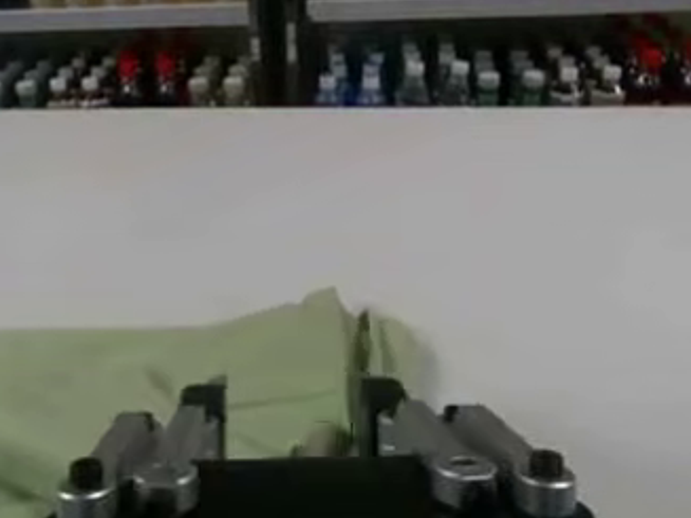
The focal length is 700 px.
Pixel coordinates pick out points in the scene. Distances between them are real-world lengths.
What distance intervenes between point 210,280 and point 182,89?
1.021m

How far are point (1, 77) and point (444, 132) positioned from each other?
1174 millimetres

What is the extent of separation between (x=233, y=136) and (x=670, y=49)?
3.695ft

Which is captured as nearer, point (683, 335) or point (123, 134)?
point (683, 335)

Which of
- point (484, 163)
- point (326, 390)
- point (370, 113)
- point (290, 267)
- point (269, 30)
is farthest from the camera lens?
point (269, 30)

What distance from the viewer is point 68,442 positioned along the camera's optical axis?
29.7cm

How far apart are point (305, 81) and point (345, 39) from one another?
0.250m

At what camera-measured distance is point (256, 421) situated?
0.316 m

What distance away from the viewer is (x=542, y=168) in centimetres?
52.2

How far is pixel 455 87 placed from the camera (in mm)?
1305

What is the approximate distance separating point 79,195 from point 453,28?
1175 mm

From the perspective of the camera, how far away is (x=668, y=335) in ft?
1.223

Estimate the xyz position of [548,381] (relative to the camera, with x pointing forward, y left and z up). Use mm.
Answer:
(343, -95, -58)

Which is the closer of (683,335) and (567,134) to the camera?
(683,335)

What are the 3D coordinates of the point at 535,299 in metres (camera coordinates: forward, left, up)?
(0.397, -0.103, -0.022)

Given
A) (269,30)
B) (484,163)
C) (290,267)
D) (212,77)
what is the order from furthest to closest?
(212,77), (269,30), (484,163), (290,267)

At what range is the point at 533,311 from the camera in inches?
15.19

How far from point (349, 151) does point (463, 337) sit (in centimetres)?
22.5

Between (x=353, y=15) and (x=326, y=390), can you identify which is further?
(x=353, y=15)

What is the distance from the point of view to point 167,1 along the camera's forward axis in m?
1.255

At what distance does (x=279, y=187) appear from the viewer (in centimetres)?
49.9

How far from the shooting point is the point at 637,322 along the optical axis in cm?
38.0

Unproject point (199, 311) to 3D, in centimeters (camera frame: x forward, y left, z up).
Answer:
(38.2, 8.1, -2.9)
